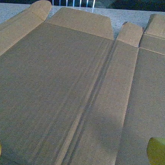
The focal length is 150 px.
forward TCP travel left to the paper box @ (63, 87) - 12.5 cm
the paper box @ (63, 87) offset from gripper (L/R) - left 1.4 cm
